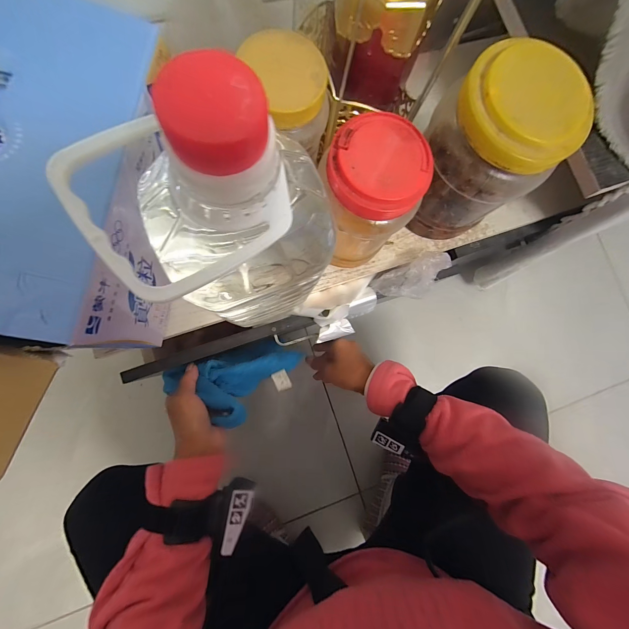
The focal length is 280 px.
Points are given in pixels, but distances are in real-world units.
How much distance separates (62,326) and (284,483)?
55.1 cm

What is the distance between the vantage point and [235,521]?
0.979 ft

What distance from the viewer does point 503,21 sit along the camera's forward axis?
32.0 cm

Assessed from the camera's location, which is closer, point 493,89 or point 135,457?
point 493,89

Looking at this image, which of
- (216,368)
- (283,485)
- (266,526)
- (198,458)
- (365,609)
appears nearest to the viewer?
(365,609)

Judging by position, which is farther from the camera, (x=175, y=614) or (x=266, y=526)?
(x=266, y=526)

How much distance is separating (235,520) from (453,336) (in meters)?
0.571

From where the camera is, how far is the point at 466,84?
243mm

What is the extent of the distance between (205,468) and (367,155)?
0.346 m

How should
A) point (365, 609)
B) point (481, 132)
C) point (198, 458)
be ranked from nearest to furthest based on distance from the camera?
point (365, 609) → point (481, 132) → point (198, 458)

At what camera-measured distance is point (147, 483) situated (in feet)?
0.931

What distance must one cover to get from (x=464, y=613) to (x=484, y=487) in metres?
0.100

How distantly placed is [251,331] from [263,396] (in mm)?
292

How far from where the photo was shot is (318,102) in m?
0.216

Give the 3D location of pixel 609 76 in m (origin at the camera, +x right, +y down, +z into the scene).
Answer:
(0.288, -0.233, 0.272)

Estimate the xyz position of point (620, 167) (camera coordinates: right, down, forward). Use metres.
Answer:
(0.325, -0.156, 0.295)

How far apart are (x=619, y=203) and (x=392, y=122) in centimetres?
31.8

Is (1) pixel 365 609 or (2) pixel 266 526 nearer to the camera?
(1) pixel 365 609

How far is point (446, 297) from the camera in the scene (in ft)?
2.218

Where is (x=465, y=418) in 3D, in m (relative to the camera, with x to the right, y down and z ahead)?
(0.158, 0.108, 0.291)

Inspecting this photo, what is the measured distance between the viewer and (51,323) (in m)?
0.189

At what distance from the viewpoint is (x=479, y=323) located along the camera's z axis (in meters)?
0.675

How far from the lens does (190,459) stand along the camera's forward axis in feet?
0.992
